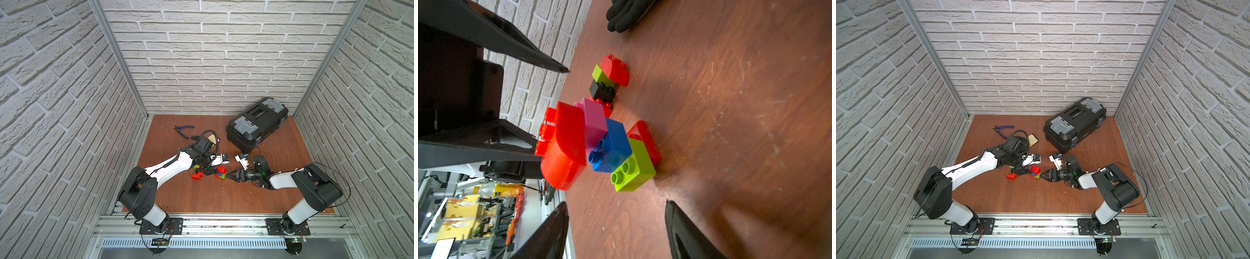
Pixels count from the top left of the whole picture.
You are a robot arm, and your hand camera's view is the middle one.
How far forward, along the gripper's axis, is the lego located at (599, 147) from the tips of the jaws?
1.3 inches
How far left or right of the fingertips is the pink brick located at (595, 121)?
left: 0.7 inches
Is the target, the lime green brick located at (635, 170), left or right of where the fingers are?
right
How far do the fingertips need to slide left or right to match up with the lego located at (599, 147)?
left: 0.6 inches
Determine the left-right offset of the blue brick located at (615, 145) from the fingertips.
left: 0.1 inches
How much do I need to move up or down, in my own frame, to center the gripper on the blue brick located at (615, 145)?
up: 1.1 inches
